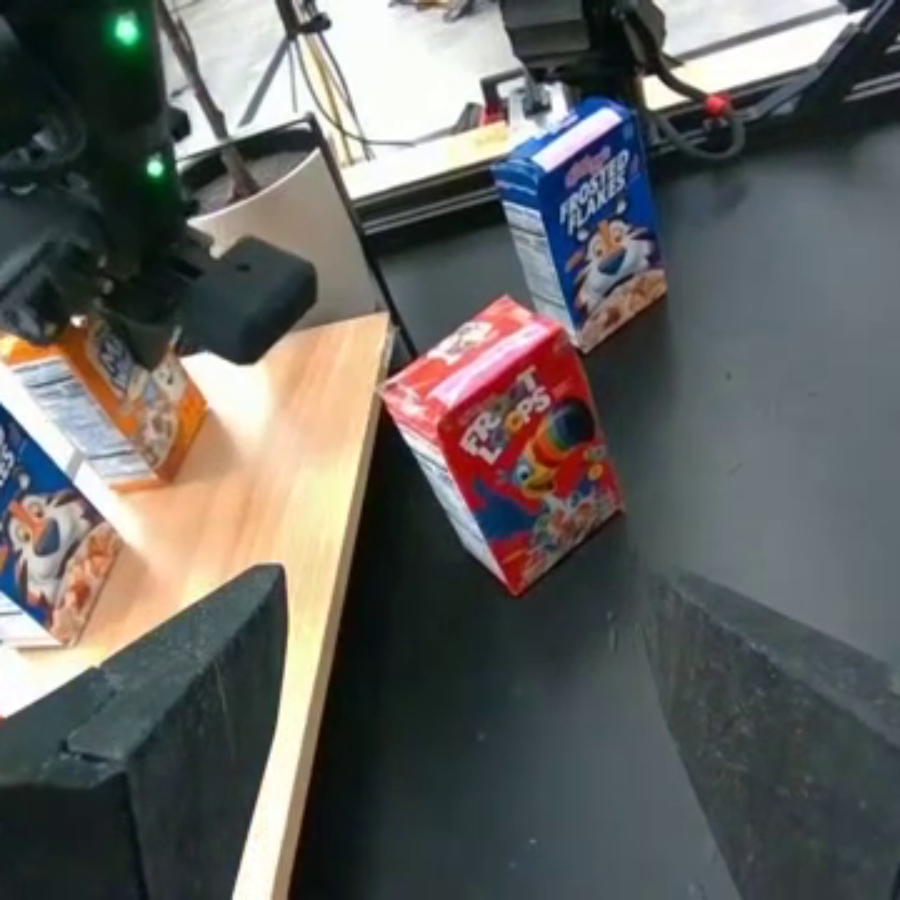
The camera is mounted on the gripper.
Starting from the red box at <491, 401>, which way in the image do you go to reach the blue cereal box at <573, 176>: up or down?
Up.
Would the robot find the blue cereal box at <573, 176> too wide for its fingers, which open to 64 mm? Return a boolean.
True
